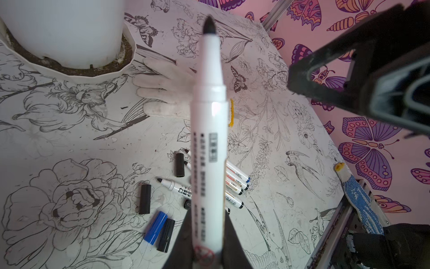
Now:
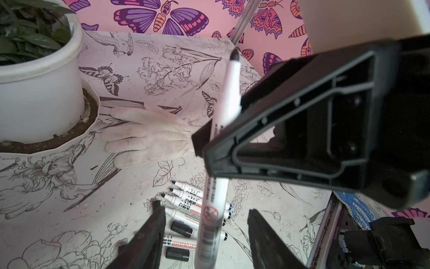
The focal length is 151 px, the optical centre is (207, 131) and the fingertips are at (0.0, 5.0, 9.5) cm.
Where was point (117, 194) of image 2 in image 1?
[143, 138]
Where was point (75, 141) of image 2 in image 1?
[109, 76]
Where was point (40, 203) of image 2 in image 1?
[72, 125]
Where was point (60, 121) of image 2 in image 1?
[99, 51]
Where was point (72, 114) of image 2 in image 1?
[110, 49]
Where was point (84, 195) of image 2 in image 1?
[112, 130]
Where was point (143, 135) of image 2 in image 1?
[173, 90]
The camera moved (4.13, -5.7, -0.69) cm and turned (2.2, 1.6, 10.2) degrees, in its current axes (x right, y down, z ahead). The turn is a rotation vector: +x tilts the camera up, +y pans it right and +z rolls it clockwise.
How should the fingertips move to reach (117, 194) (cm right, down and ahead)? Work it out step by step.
Match in image 1: (143, 138)
Lens distortion: small, but non-square pixels can throw off triangulation
Estimated depth ≈ 24.1 cm
Right of the camera ≈ -14.4 cm
Down from the camera ≈ 9.4 cm
Offset = (right, down, depth) - fingertips = (-14.4, 9.4, 24.1) - (0.0, 5.0, 9.5) = (-14.4, 4.4, 14.6) cm
Is that point where the fingertips would close? no
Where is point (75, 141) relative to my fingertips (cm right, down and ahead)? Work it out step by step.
Match in image 1: (109, 76)
Lens distortion: small, but non-square pixels can throw off triangulation
Estimated depth ≈ 24.1 cm
Right of the camera ≈ -21.2 cm
Down from the camera ≈ 1.4 cm
Offset = (right, down, depth) - fingertips = (-21.2, 1.4, 24.1) - (0.0, 5.0, 9.5) = (-21.2, -3.6, 14.6) cm
Is that point where the fingertips would close? no
